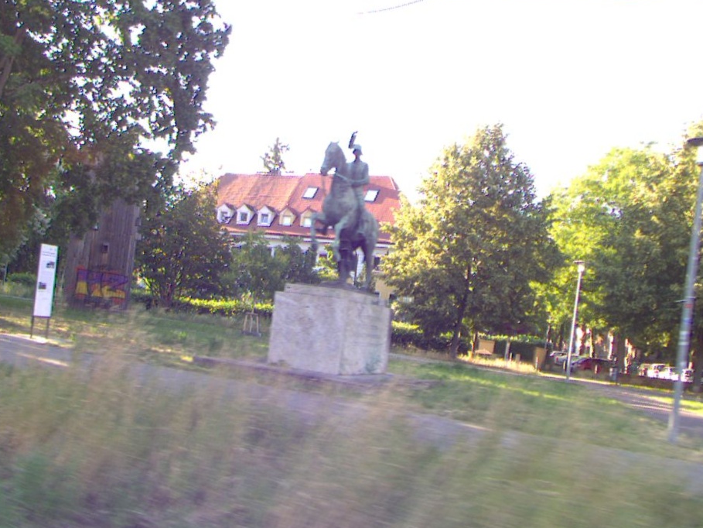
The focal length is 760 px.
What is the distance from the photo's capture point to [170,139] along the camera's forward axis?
71.8 feet

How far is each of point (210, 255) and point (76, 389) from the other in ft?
155

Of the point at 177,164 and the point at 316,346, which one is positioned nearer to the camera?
the point at 316,346

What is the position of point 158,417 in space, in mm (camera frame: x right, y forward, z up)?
(-1694, 6492, -1286)

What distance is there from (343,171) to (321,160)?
0.77m

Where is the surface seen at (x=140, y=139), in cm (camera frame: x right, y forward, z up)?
(-609, 2201, 343)

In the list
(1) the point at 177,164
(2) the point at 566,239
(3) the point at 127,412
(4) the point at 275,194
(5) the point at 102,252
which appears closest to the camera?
(3) the point at 127,412

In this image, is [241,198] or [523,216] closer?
[523,216]

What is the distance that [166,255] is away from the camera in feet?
174

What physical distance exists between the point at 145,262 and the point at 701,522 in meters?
53.0

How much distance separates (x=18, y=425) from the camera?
627cm

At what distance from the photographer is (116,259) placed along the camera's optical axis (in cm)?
3847

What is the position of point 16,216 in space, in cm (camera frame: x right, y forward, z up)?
(-1214, 2719, 167)

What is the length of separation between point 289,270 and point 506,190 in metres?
13.7

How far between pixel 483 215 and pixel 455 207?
1711 mm

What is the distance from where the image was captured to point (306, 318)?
1573cm

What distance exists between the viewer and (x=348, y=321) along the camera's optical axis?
51.6 ft

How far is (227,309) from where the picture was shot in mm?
55663

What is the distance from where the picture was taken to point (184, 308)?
2278 inches

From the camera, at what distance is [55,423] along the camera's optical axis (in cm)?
589

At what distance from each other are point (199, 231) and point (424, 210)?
19.0 m

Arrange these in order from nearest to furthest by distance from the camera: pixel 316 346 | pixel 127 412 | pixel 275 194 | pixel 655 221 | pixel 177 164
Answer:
pixel 127 412 → pixel 316 346 → pixel 177 164 → pixel 655 221 → pixel 275 194
